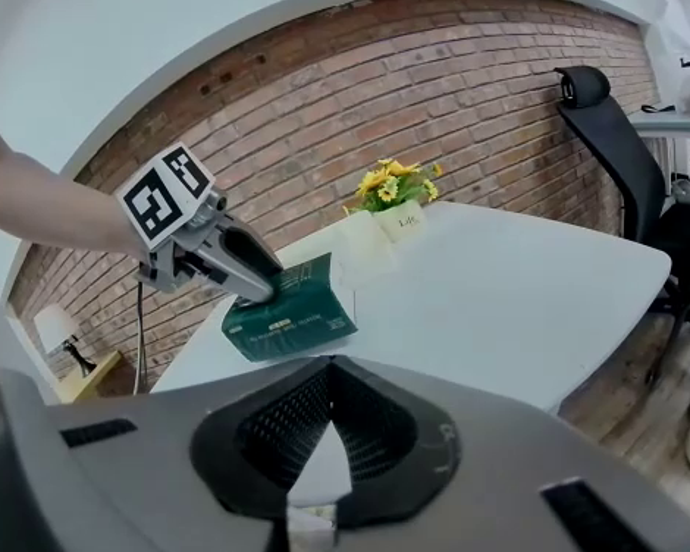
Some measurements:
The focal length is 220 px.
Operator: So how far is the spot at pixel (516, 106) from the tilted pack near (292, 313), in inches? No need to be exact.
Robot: I get 38 in.
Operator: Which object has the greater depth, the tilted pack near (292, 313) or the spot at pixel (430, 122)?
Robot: The spot at pixel (430, 122) is more distant.
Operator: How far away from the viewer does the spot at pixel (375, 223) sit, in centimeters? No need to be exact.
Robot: Roughly 41 cm from the viewpoint.
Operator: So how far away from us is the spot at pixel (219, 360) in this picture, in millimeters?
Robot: 362 mm, roughly.
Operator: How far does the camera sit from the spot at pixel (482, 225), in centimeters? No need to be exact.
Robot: It's roughly 39 cm from the lens.
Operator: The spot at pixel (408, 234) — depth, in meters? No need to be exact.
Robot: That's 0.50 m.
